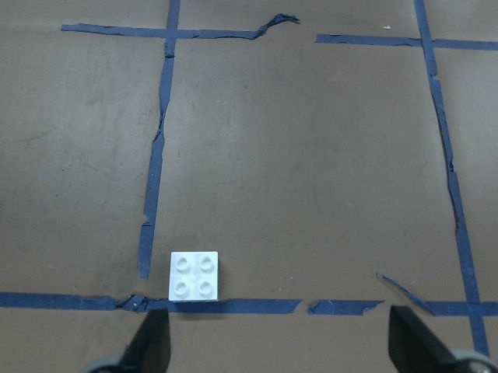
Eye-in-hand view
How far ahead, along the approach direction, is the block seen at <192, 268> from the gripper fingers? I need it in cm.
8.0
